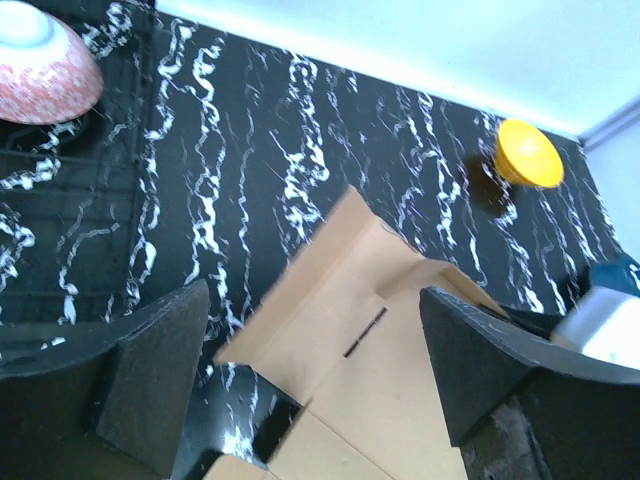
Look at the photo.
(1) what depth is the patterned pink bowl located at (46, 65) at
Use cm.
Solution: approx. 32.9 centimeters
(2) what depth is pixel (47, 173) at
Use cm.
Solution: approx. 36.1 centimeters
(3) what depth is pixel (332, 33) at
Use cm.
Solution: approx. 57.4 centimeters
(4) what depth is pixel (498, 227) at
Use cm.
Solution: approx. 57.6 centimeters
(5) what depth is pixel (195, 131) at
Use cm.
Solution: approx. 44.4 centimeters
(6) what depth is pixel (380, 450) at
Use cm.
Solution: approx. 35.5 centimeters
